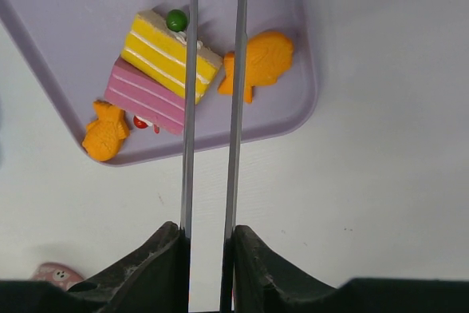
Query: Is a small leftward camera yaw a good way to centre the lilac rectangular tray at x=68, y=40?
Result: yes
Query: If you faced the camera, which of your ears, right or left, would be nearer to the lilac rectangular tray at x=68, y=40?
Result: right
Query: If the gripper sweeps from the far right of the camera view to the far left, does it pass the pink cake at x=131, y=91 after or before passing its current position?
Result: after
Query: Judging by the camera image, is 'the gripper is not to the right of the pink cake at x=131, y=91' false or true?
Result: false
